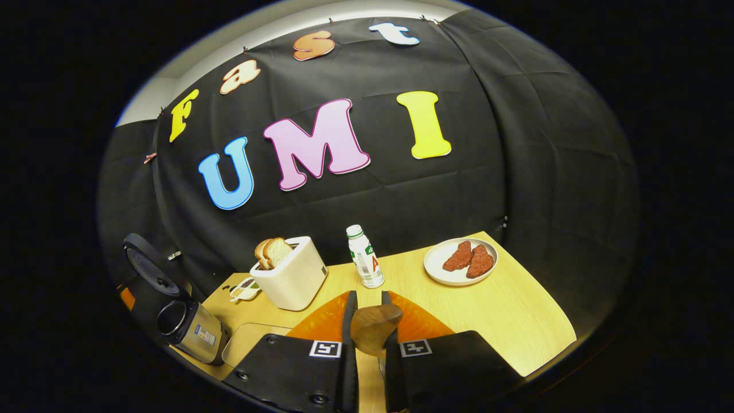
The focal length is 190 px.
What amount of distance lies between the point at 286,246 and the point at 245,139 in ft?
1.785

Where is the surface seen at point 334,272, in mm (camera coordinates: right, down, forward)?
(-113, 240, 590)

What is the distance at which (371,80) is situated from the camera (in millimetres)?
557

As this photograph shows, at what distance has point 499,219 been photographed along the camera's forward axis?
0.714 metres

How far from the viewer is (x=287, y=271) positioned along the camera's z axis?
403 millimetres

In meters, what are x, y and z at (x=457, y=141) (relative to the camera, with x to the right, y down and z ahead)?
(0.355, -0.309, 0.619)

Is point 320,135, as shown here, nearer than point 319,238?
Yes

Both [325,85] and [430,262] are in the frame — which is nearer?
[430,262]

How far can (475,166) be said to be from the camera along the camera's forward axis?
2.121ft

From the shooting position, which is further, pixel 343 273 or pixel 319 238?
pixel 319 238

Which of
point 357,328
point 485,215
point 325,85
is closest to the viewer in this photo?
point 357,328

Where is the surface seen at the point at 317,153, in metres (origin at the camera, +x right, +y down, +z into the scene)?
(-0.182, -0.235, 0.623)

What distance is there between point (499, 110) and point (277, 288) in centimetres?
109.0

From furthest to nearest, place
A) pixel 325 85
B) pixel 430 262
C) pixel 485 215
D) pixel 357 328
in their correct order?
pixel 485 215, pixel 325 85, pixel 430 262, pixel 357 328

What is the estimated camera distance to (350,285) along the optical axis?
50.8 cm

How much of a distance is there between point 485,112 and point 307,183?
2.745 ft

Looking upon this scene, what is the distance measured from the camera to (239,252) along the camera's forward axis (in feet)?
2.284

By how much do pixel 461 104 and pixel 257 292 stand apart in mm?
1165

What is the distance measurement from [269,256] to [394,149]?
55.4 cm

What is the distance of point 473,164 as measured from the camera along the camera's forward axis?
0.644 meters

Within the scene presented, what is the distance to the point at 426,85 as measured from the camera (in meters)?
0.559

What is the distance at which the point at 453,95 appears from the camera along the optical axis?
567 mm

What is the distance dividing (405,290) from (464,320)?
0.612ft
